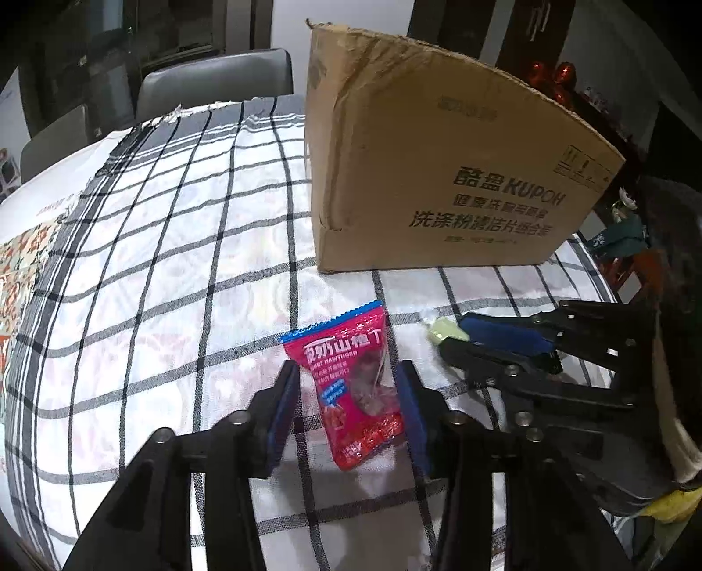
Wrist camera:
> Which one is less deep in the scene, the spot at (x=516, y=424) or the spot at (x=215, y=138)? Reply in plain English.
The spot at (x=516, y=424), by the look of it.
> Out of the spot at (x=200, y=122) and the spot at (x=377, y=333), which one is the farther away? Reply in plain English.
Looks like the spot at (x=200, y=122).
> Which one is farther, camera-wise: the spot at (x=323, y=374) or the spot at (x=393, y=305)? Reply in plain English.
The spot at (x=393, y=305) is deeper.
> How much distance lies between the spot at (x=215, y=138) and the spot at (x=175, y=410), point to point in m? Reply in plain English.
Just about 0.346 metres.
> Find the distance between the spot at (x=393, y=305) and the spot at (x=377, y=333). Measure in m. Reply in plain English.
Roughly 0.048 metres.
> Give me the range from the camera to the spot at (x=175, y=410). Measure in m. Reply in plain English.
It's 0.123 metres away.
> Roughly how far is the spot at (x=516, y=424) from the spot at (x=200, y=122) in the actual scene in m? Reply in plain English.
I get 0.526 metres.
